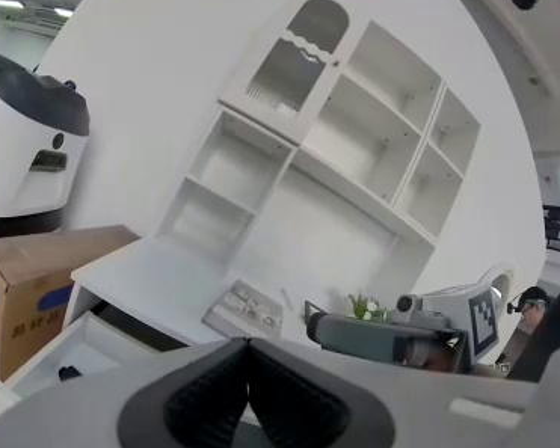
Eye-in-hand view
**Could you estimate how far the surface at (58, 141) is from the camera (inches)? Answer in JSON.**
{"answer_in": 19.5}

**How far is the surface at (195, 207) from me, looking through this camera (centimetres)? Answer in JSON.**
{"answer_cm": 94.3}

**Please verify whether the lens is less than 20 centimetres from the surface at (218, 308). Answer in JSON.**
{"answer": false}

